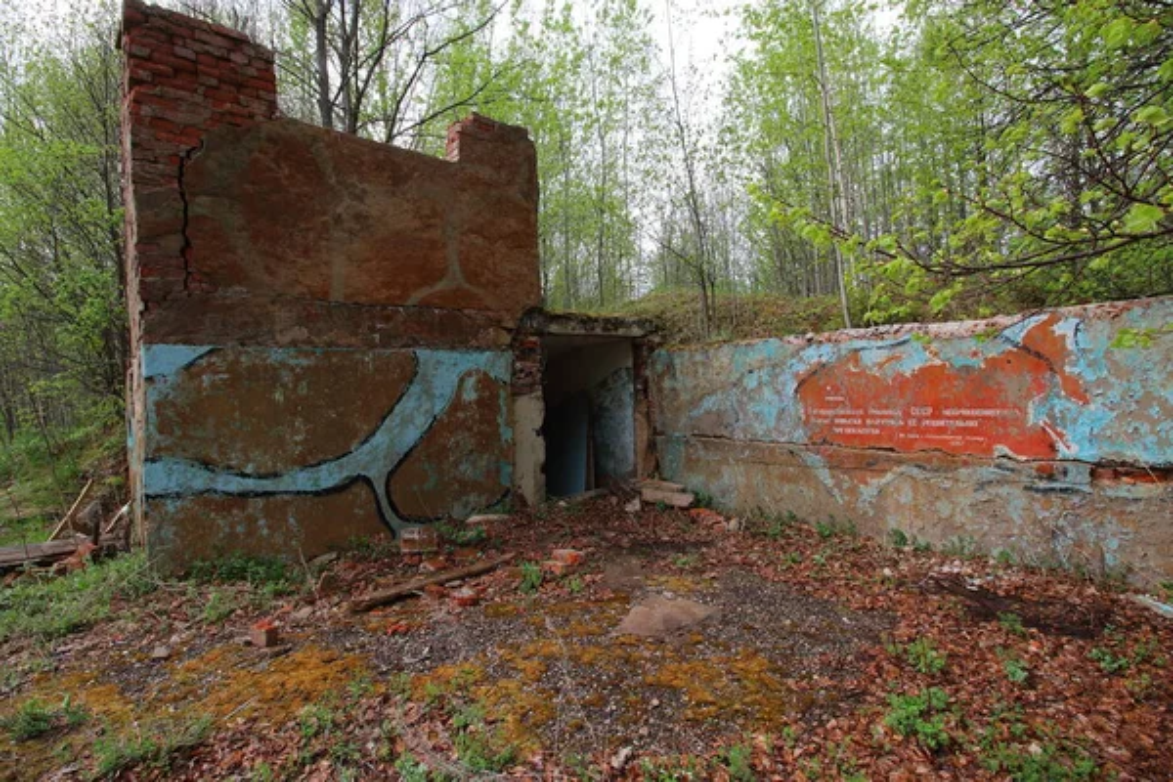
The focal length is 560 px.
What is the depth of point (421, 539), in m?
5.074
